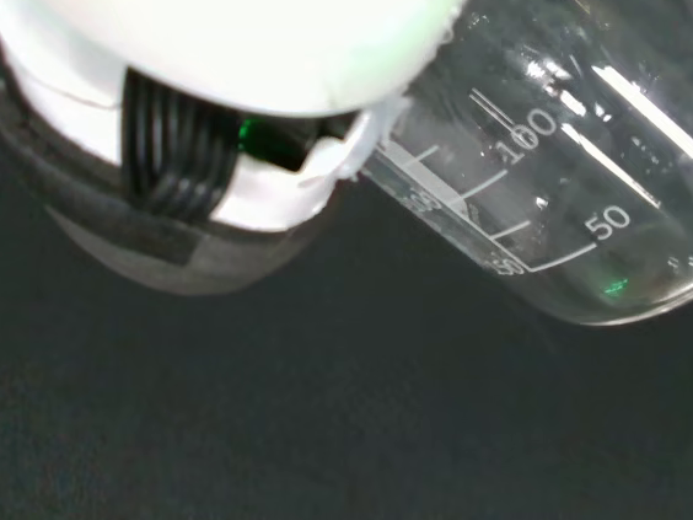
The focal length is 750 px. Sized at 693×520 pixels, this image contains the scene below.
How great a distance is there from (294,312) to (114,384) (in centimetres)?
6.6

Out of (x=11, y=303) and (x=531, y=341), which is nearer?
(x=11, y=303)

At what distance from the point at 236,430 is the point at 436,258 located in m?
0.10

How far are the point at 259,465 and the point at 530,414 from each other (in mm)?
113

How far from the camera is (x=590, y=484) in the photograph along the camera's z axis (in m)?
0.32

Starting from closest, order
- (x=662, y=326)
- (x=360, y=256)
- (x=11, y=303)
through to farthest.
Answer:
(x=11, y=303), (x=360, y=256), (x=662, y=326)

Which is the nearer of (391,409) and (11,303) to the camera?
(11,303)

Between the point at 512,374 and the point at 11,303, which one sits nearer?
the point at 11,303

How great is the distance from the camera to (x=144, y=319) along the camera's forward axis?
253 millimetres

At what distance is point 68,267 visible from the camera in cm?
24.5

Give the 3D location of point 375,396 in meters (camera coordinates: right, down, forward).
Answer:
(0.011, 0.051, 0.282)

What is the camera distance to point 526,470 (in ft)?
1.00

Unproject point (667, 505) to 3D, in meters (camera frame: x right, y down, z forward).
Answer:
(0.139, 0.107, 0.329)

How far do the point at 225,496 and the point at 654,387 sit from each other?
0.19 metres

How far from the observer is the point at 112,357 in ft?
0.82

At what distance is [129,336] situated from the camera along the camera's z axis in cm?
25.1

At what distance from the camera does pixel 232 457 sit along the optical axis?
262 millimetres

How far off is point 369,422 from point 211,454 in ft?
0.19

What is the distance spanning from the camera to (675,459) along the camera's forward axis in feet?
1.09

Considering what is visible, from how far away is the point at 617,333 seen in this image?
0.32 meters

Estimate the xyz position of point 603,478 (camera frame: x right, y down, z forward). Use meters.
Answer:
(0.108, 0.092, 0.318)

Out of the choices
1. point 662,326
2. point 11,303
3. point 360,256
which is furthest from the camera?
point 662,326
